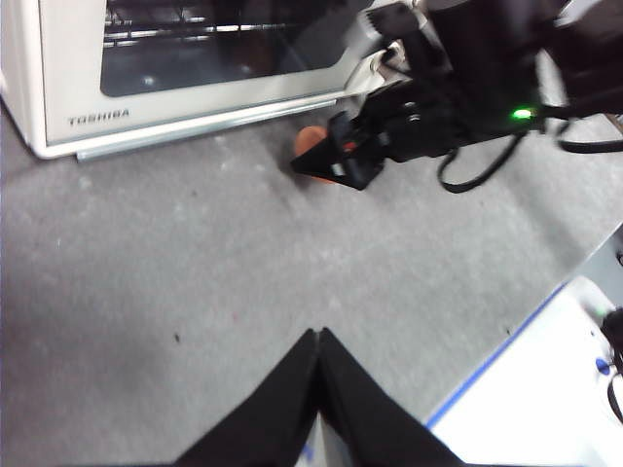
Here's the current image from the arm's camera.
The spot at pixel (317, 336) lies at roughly 11.4 cm from the camera.
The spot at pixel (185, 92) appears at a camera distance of 33.1 cm.
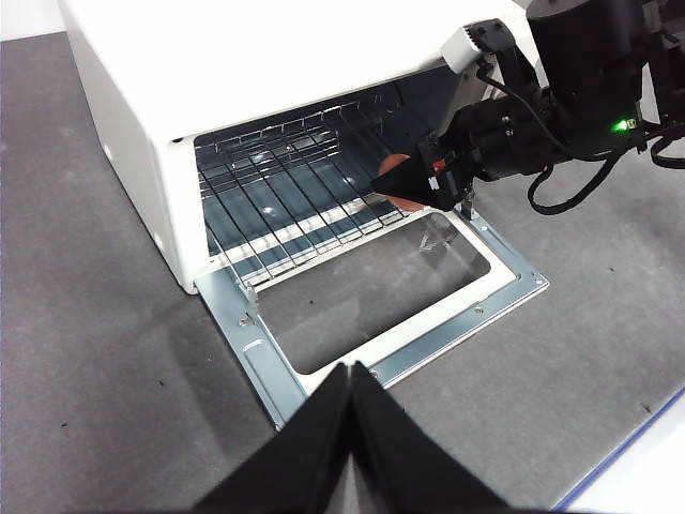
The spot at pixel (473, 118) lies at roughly 39.2 cm from the camera.
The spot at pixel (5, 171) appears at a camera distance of 49.7 cm.
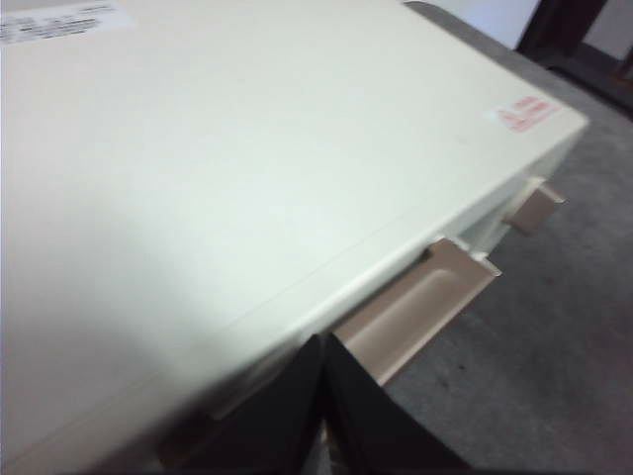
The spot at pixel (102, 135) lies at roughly 16.8 cm from the camera.
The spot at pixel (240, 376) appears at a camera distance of 12.5 cm.
